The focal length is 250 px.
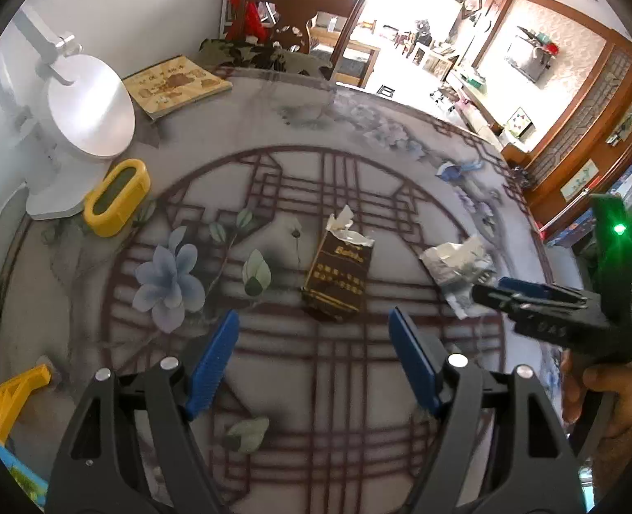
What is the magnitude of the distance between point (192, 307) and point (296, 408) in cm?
11.6

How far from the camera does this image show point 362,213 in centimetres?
27.3

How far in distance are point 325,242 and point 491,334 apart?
0.753ft

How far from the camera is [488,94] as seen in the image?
230.4cm

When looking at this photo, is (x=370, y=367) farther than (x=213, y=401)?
Yes

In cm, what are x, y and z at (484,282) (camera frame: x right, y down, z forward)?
(17.6, 2.9, 22.2)

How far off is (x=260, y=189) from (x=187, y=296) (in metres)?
0.134

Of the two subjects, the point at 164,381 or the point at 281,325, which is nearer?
the point at 164,381

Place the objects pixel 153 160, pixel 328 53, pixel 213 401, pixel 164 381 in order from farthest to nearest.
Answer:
1. pixel 328 53
2. pixel 153 160
3. pixel 213 401
4. pixel 164 381

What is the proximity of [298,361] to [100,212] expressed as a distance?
0.229 meters

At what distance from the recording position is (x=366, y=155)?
0.324 m

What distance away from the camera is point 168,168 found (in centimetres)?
24.4

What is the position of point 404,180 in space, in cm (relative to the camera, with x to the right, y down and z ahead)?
(12.1, -10.3, 31.9)

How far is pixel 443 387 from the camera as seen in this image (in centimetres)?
6.9

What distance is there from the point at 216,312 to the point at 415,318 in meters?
0.182

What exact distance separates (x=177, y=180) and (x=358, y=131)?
269 mm

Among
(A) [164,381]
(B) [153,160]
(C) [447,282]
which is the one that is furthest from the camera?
(B) [153,160]

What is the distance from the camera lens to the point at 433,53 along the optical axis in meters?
2.881

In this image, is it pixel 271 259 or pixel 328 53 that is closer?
pixel 271 259

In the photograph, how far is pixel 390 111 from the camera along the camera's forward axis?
1.371 feet

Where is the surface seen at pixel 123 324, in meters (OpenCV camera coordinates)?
(-0.162, 0.059, 0.163)

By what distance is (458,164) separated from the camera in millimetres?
388

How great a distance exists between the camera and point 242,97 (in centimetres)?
33.7
